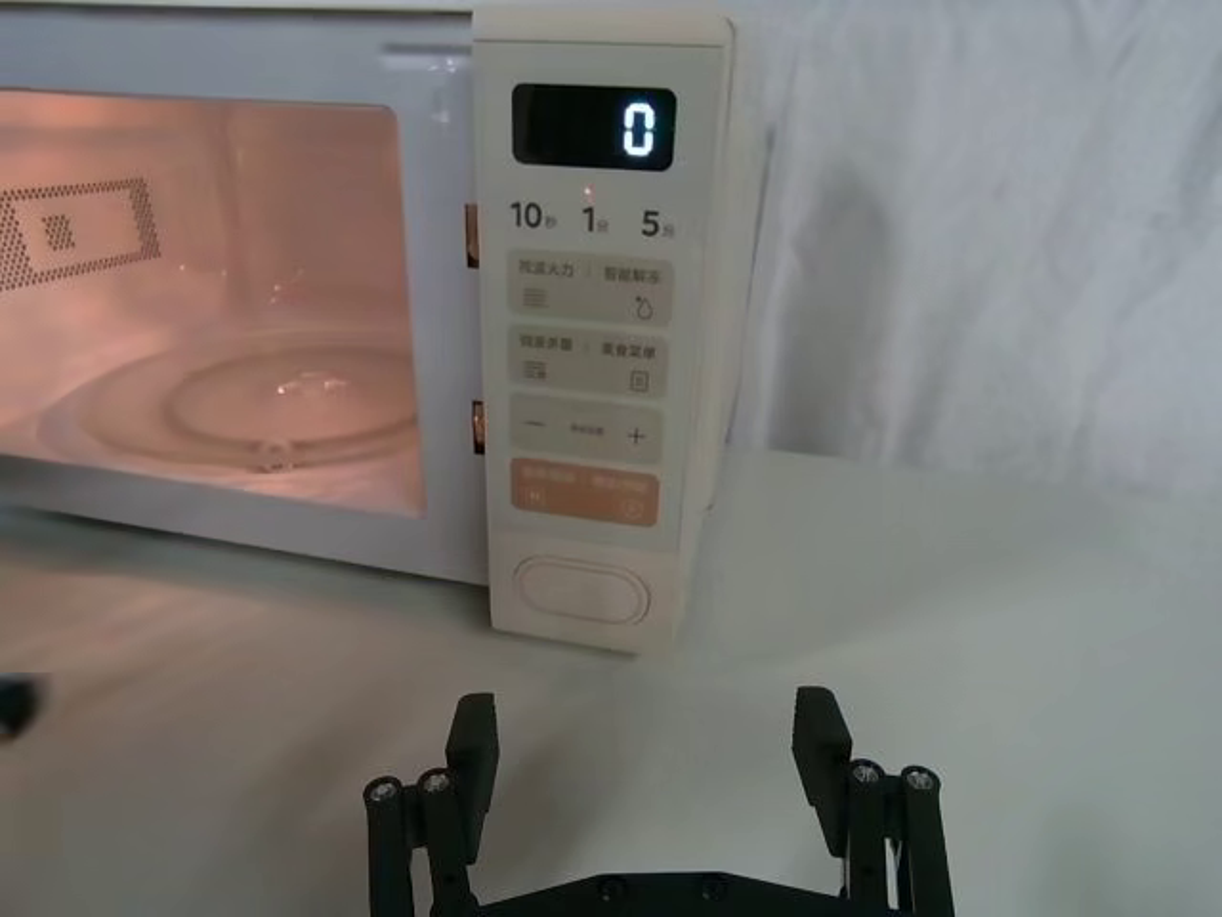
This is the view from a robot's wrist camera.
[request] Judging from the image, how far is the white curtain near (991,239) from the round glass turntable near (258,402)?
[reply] 20.1 in
